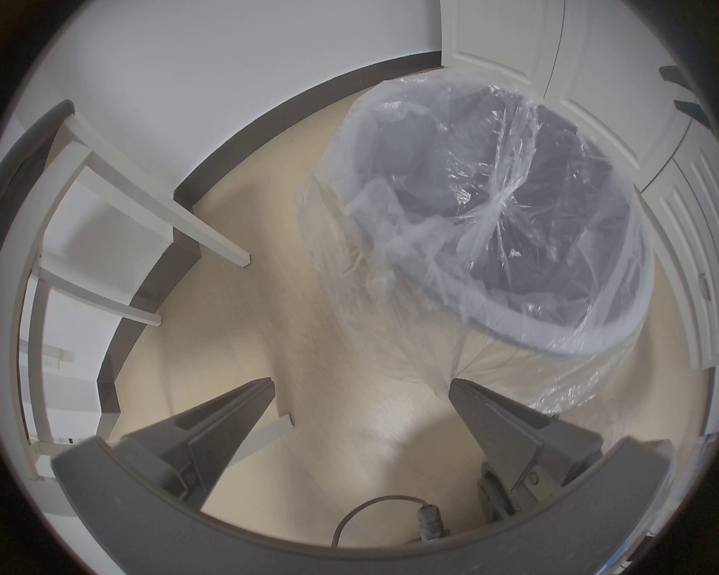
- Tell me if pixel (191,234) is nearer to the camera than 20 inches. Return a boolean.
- true
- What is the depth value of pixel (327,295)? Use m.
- around 0.330 metres
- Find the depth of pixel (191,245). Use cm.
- around 41.2 centimetres
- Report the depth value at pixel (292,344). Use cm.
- around 31.6 centimetres
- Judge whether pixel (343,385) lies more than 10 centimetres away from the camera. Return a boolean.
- true
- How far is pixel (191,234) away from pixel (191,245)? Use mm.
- around 240 millimetres
